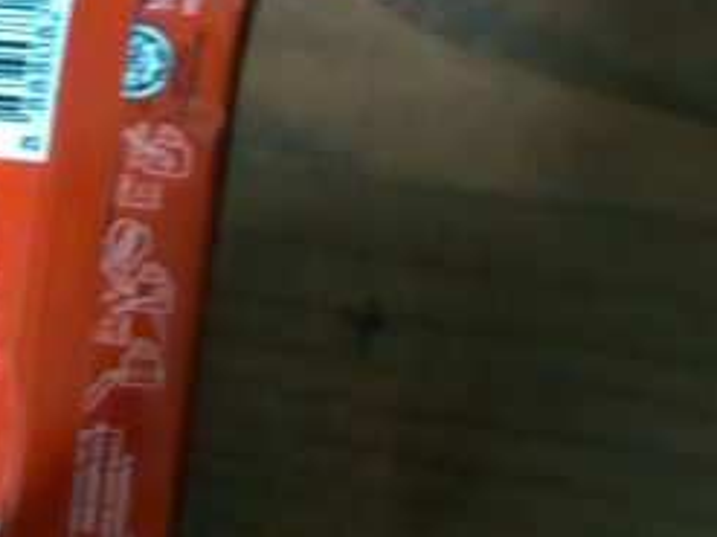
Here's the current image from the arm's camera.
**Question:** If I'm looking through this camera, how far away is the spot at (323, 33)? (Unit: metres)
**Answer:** 0.109 m

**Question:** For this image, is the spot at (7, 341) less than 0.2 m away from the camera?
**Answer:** Yes

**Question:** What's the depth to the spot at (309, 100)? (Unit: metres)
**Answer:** 0.109 m

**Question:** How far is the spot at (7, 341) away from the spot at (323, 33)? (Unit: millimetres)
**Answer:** 49 mm

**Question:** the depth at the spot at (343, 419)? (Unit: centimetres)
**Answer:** 10.8 cm

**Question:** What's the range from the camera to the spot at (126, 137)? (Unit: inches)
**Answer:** 3.9 in

